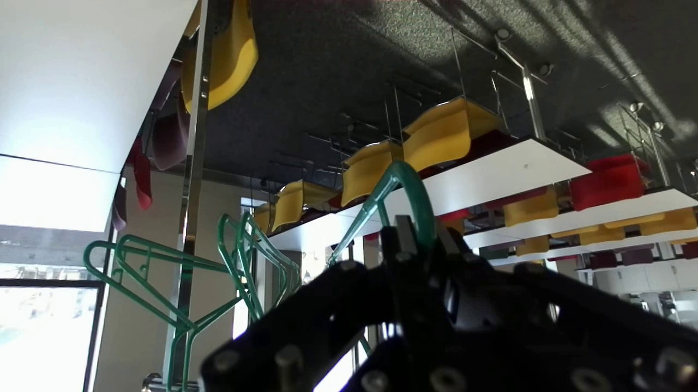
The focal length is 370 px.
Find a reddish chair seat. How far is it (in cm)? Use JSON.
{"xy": [609, 185], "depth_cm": 274.2}
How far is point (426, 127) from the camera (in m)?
2.04
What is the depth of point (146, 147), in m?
2.40
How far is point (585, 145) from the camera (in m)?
3.48
